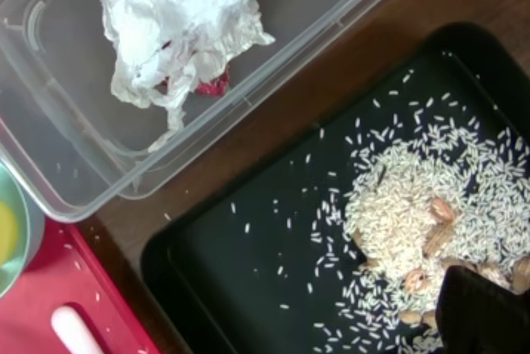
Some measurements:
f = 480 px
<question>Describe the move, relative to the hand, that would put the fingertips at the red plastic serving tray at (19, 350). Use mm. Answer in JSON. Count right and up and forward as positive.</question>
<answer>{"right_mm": -147, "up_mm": -252, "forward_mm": 187}</answer>
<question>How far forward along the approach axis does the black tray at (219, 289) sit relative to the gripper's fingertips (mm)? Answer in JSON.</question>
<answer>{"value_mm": 193}</answer>
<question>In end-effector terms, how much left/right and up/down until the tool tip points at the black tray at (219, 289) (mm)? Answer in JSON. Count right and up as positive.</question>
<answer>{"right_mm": 8, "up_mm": -193}</answer>
